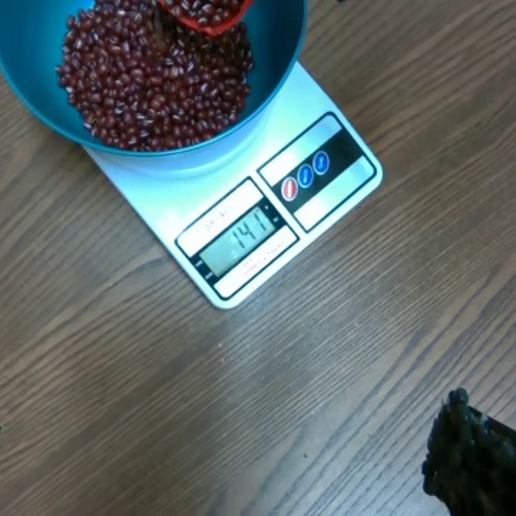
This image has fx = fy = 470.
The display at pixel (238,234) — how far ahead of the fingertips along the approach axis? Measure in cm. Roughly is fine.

22cm forward.

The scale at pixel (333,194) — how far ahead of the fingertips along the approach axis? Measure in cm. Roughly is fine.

24cm forward.

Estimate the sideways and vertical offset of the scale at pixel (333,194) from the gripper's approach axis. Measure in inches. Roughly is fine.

Go 3in to the right and 1in down.

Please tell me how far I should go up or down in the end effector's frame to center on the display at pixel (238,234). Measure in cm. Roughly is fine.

Move the gripper 5cm down.

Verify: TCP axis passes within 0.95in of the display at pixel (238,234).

nope

